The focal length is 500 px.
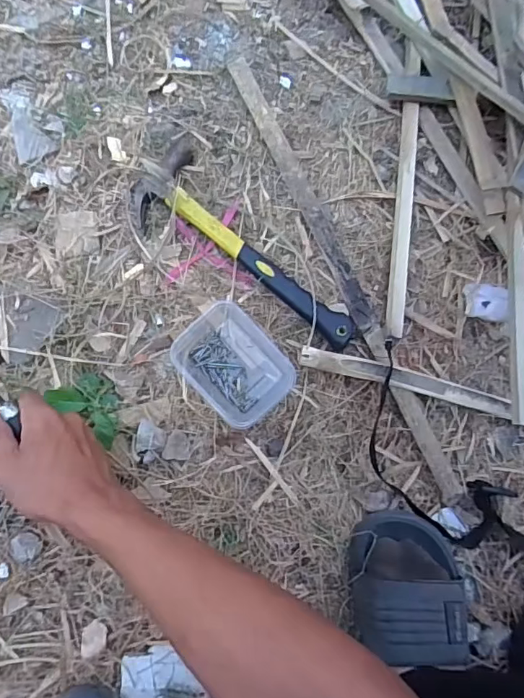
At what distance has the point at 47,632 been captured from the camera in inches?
19.03

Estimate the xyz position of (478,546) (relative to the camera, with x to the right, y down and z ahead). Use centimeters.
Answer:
(22.8, 20.9, 53.0)

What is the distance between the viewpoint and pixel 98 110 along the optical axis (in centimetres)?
53.7

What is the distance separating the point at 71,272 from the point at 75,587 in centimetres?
30.5

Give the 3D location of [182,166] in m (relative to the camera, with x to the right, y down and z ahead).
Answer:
(-0.083, -0.190, 0.526)

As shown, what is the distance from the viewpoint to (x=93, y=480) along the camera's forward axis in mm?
382

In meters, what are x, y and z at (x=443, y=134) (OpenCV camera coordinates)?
(0.203, -0.240, 0.562)

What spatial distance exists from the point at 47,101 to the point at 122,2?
13.9 cm

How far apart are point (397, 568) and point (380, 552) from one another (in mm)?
21

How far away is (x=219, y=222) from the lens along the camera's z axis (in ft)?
1.695

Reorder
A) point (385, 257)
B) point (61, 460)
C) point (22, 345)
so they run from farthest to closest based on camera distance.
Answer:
point (385, 257) > point (22, 345) > point (61, 460)

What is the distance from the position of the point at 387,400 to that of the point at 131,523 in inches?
11.56

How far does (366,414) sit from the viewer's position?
1.724 ft

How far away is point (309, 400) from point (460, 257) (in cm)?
23.3

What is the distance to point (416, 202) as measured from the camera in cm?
54.3

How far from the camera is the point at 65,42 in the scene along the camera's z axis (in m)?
0.545

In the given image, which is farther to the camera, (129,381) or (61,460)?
(129,381)

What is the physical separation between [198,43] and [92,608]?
0.600 metres

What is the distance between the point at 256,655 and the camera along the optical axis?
28.4cm

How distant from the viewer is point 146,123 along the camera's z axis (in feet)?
1.752

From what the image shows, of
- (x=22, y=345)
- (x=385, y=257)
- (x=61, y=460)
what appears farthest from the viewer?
(x=385, y=257)

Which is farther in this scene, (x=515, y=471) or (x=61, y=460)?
(x=515, y=471)

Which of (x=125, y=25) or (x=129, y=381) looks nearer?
(x=129, y=381)
